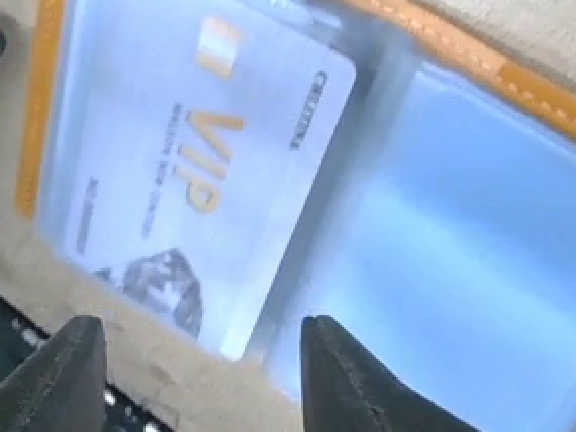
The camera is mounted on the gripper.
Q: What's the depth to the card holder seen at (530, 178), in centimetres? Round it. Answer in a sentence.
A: The card holder seen at (530, 178) lies at roughly 15 centimetres from the camera.
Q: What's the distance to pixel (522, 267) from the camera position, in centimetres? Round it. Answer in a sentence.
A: The camera sees pixel (522, 267) at a depth of 16 centimetres.
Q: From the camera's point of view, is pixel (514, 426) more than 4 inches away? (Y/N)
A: Y.
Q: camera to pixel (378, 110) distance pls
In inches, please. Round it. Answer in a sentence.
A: Seen from the camera, pixel (378, 110) lies at a depth of 6 inches.
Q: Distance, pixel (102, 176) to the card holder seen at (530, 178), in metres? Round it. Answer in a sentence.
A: Measured in 3D, the distance from pixel (102, 176) to the card holder seen at (530, 178) is 0.10 metres.
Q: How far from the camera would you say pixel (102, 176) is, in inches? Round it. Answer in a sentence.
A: In camera coordinates, pixel (102, 176) has a depth of 8 inches.
